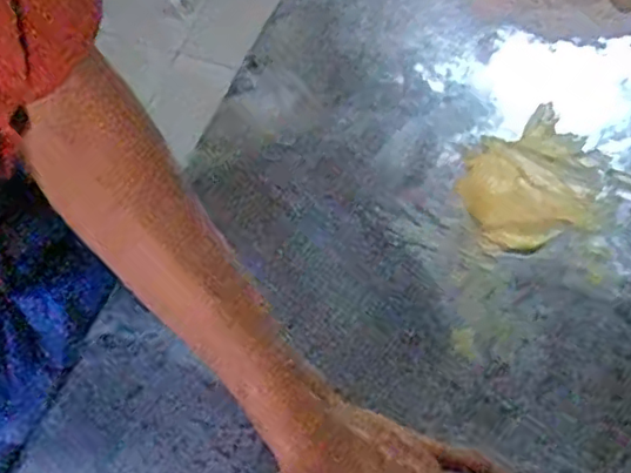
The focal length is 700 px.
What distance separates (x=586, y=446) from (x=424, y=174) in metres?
0.205

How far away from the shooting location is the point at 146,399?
44.8 cm

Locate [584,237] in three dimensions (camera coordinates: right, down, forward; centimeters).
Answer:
(18.1, 0.1, 48.2)

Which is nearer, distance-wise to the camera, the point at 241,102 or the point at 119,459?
the point at 119,459

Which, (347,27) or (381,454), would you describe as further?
(347,27)

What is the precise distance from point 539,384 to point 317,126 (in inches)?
9.56

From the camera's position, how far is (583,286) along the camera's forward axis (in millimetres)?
466

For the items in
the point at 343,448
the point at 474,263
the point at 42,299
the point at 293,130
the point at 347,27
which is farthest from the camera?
the point at 347,27

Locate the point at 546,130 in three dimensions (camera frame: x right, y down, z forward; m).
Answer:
(0.167, -0.077, 0.514)

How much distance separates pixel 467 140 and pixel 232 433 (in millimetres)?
265

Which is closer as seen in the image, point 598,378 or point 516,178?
point 598,378

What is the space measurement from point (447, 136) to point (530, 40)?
0.372 ft

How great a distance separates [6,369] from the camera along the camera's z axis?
1.417 feet

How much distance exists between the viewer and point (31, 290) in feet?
1.408

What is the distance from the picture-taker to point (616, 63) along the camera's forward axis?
1.774 feet

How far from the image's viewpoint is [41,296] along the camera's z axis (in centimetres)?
43.3

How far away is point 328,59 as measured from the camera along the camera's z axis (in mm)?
579

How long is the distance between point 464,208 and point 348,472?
0.656 ft

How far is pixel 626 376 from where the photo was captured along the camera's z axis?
445mm

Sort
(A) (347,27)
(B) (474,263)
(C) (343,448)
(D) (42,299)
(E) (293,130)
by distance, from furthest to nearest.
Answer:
(A) (347,27) > (E) (293,130) > (B) (474,263) > (D) (42,299) > (C) (343,448)

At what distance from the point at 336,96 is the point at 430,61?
0.264 ft

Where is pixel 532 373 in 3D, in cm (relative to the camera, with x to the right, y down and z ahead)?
(13.8, 8.7, 45.5)

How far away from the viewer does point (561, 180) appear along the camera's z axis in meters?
0.498
